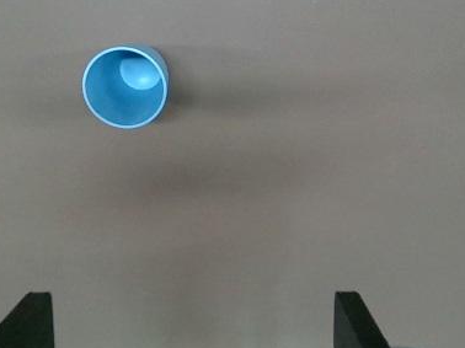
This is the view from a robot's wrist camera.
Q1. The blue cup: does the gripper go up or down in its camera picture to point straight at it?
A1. up

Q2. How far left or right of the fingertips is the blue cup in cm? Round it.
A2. 10 left

